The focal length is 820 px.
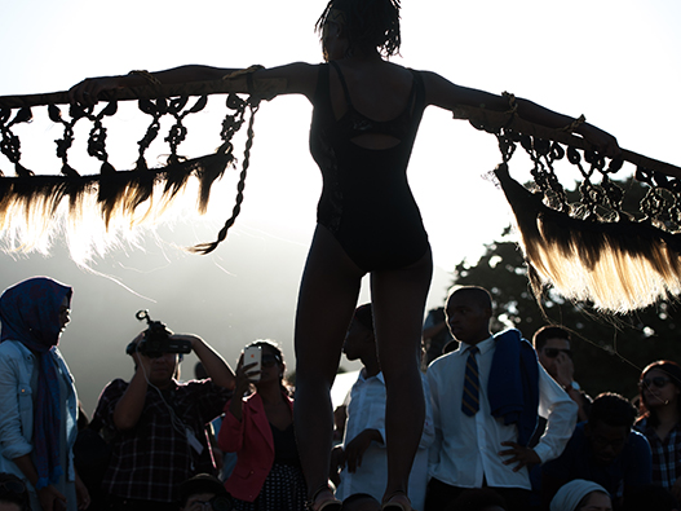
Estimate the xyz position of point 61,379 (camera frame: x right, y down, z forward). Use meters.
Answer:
(-1.61, 0.71, 4.65)

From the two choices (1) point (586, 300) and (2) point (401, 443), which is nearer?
(2) point (401, 443)

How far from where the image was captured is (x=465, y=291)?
4.74 meters

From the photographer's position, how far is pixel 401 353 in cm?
292

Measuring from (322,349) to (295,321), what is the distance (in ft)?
0.49

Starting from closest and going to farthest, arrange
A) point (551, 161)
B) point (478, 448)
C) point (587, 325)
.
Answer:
point (551, 161)
point (478, 448)
point (587, 325)

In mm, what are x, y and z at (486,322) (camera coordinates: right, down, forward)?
(831, 383, 4752)

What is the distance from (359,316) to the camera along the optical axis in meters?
4.92

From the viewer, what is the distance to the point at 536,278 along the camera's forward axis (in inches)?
147

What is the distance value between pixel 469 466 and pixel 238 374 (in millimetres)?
1417

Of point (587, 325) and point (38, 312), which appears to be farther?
point (587, 325)

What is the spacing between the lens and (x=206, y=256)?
312cm

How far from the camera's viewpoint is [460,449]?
14.6 ft

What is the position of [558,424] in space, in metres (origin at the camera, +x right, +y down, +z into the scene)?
(1.21, 0.94, 4.64)

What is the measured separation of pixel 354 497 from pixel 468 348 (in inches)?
40.8

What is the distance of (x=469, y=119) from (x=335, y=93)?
0.68m

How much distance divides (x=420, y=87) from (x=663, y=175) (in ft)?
4.74

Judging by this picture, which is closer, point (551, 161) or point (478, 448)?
point (551, 161)

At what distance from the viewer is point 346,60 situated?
10.0ft

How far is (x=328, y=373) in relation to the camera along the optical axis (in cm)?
298

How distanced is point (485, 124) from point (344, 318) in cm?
105

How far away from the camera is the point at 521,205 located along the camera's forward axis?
363 centimetres

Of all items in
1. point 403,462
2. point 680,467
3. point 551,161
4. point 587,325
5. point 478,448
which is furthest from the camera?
point 587,325
